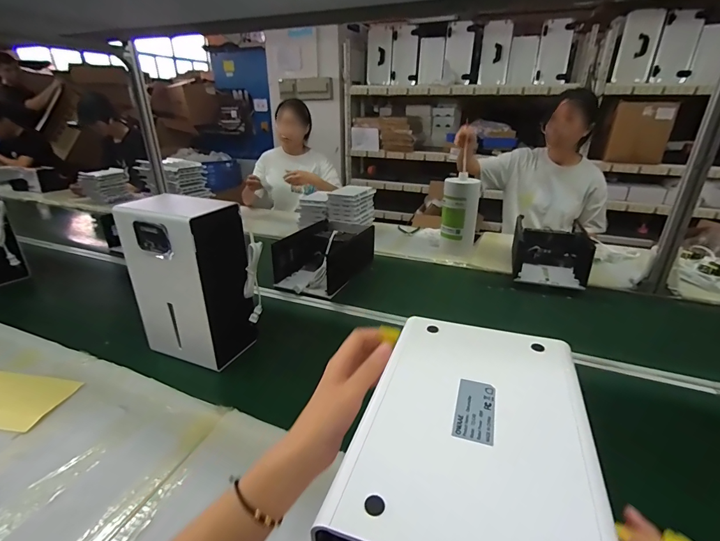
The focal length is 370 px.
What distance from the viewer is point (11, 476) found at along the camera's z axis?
58.3 centimetres

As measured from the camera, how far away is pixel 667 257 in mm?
1048

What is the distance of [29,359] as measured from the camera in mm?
889

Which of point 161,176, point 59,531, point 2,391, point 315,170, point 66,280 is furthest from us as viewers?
point 315,170

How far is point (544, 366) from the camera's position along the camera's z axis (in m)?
0.276

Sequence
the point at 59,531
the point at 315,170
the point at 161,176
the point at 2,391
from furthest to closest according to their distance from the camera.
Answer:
the point at 315,170 → the point at 161,176 → the point at 2,391 → the point at 59,531

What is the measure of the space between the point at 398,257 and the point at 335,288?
339 millimetres

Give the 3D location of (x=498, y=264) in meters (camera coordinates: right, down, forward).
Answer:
(0.489, -0.020, 1.298)

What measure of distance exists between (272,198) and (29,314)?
118.5 cm

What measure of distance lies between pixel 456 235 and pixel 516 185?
1.769 feet

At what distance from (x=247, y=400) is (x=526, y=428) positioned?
0.726m

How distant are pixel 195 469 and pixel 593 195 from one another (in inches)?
68.04

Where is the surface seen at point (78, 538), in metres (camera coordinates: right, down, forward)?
(-0.379, 0.362, 0.501)

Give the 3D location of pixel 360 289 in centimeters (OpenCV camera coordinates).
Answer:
(0.5, 6.3, 120.0)

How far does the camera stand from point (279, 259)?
3.880ft

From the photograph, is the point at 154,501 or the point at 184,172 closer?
the point at 154,501

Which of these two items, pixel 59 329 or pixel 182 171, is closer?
pixel 59 329

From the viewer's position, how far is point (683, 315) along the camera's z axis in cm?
114.0

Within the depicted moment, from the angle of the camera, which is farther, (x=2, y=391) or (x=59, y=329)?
(x=59, y=329)

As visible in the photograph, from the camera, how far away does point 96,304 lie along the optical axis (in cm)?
151.2

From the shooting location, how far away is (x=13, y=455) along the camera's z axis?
0.619m

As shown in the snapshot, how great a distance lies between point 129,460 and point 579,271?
1.223 meters

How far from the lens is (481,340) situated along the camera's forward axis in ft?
1.012
